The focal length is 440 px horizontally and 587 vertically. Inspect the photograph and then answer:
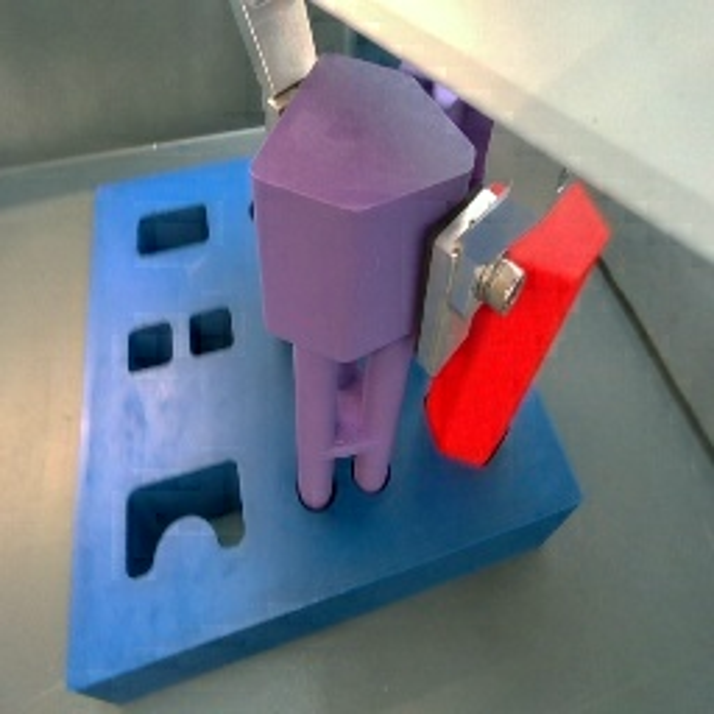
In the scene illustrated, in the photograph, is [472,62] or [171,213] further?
[171,213]

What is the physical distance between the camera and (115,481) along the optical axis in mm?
200

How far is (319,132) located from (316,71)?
0.03 m

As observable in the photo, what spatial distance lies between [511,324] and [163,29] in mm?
350

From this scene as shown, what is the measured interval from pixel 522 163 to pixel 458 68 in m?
0.03

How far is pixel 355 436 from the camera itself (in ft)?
0.60

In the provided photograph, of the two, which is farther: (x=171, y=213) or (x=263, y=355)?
(x=171, y=213)

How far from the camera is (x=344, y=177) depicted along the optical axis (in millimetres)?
110

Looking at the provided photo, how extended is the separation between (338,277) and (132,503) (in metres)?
0.14

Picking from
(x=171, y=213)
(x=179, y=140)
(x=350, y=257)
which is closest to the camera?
(x=350, y=257)

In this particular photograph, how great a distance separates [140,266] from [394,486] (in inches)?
6.99

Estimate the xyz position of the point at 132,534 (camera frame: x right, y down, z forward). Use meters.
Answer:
(-0.098, 0.060, 0.196)

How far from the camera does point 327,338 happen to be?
5.19 inches

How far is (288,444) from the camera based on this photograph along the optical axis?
212 mm

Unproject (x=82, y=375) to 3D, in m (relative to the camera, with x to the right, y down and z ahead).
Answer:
(-0.174, 0.009, 0.281)

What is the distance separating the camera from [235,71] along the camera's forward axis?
0.38 m

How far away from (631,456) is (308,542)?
21.3cm

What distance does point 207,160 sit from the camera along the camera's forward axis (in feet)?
1.26

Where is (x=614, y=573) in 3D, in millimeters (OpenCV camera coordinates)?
(148, 91, 240)

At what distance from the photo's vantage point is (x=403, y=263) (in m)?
0.12

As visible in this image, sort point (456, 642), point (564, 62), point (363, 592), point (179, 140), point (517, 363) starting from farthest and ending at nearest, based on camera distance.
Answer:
point (179, 140) > point (456, 642) > point (363, 592) > point (517, 363) > point (564, 62)

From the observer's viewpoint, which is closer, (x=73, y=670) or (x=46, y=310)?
(x=73, y=670)

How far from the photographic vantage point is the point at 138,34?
0.35 meters
